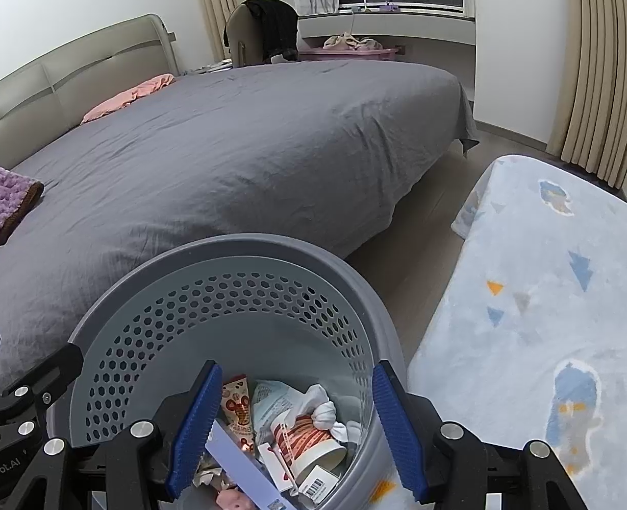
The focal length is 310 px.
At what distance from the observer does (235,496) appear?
0.911ft

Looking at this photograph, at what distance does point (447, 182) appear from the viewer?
4.078 feet

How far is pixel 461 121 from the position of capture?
98.2 centimetres

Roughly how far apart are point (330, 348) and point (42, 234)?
446 mm

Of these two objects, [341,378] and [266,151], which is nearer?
[341,378]

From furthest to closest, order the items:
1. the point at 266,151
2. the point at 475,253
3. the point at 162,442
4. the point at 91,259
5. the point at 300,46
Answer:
1. the point at 300,46
2. the point at 266,151
3. the point at 91,259
4. the point at 475,253
5. the point at 162,442

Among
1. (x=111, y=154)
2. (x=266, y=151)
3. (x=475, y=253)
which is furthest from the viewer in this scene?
(x=111, y=154)

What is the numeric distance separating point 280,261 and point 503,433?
8.34 inches

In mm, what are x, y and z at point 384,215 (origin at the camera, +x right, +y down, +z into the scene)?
(158, -90, 689)

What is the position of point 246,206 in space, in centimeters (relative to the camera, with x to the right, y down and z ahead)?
(-8.6, -6.4, 39.8)

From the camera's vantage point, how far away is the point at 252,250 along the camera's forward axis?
10.65 inches

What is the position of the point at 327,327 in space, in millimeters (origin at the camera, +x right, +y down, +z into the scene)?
(12, 64, 272)

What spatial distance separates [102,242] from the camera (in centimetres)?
29.9

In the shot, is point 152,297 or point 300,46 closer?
point 152,297

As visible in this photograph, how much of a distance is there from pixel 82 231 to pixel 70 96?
6.425 ft

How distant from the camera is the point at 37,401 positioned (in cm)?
7.7

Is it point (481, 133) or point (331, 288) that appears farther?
point (481, 133)

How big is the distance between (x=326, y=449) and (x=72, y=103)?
2288 mm

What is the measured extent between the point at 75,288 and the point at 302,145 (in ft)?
1.20

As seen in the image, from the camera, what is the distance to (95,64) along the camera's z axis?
4.701ft

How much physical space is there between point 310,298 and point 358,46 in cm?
231.4

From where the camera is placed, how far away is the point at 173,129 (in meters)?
0.58

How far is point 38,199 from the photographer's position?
476mm
